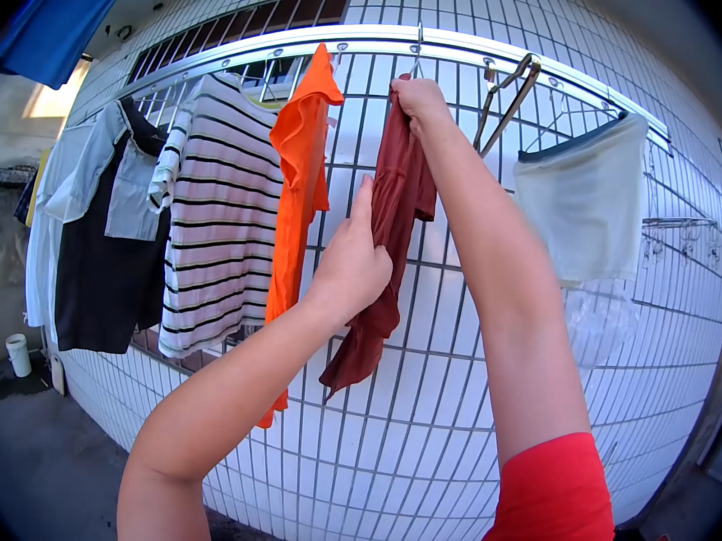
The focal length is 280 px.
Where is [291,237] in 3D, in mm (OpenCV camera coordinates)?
(-76, -36, 299)

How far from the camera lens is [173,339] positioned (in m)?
0.357

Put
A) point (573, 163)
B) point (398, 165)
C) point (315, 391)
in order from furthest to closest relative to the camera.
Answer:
point (315, 391) > point (573, 163) > point (398, 165)

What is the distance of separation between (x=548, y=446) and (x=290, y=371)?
20.1 cm

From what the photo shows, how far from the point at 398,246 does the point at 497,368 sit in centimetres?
36.7

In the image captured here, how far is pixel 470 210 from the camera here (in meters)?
0.233

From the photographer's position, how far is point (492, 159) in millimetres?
716

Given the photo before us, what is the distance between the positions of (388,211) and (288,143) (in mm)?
125

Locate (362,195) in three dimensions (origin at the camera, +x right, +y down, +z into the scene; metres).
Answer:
(0.002, -0.077, 0.280)

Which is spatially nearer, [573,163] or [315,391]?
[573,163]

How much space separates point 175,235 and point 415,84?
37.7 cm

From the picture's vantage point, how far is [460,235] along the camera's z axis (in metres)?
0.247

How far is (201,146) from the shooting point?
363mm

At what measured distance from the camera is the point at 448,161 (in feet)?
0.819

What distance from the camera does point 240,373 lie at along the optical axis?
0.596 ft

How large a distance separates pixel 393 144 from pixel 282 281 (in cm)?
19.5

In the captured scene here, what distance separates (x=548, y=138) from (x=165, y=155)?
97.2 centimetres

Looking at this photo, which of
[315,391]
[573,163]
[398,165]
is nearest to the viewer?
[398,165]

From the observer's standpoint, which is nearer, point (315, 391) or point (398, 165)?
point (398, 165)

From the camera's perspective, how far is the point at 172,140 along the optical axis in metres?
0.286

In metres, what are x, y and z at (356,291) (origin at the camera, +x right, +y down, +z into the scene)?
(-0.004, 0.018, 0.234)

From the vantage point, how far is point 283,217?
0.290 meters
